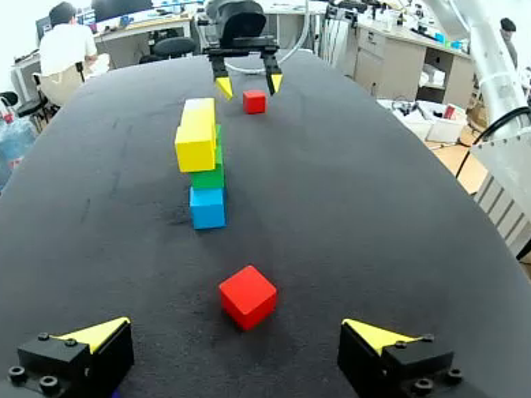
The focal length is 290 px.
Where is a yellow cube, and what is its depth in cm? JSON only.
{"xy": [195, 151], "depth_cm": 23.0}
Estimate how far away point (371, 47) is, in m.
1.630
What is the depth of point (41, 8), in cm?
195.3
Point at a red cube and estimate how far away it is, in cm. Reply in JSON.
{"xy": [250, 297], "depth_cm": 19.2}
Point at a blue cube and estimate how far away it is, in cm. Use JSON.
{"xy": [208, 202], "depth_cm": 25.9}
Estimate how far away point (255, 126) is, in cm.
41.7
